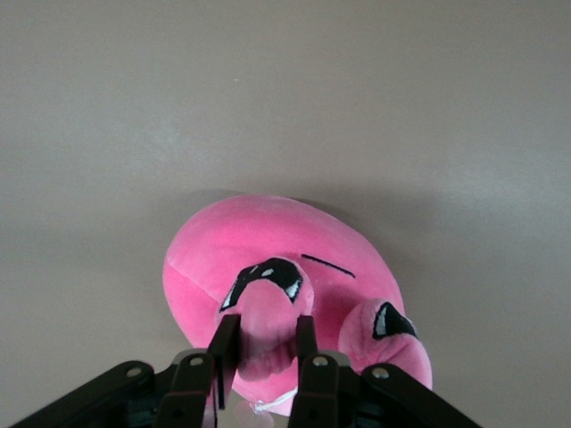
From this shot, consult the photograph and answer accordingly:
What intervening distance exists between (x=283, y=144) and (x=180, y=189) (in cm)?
10.3

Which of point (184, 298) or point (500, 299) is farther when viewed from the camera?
point (500, 299)

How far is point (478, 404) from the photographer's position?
35.8 cm

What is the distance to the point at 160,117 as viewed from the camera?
308 millimetres

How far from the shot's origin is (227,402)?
34.6 centimetres

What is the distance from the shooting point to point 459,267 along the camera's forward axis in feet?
1.11

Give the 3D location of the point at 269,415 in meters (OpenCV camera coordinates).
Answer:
(-0.018, 0.198, 0.344)

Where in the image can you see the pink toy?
(268, 259)

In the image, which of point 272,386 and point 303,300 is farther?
point 272,386

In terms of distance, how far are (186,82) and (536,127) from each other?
327mm

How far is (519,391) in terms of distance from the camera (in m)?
0.36

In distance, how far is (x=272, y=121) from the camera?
0.31m

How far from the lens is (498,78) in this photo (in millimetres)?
317

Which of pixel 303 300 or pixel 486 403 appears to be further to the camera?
pixel 486 403

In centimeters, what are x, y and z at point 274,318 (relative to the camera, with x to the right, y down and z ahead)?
(-0.6, 4.3, 14.6)

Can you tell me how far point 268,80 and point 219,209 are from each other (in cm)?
14.5

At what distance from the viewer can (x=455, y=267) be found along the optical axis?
0.34 meters

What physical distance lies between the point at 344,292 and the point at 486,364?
0.26 m
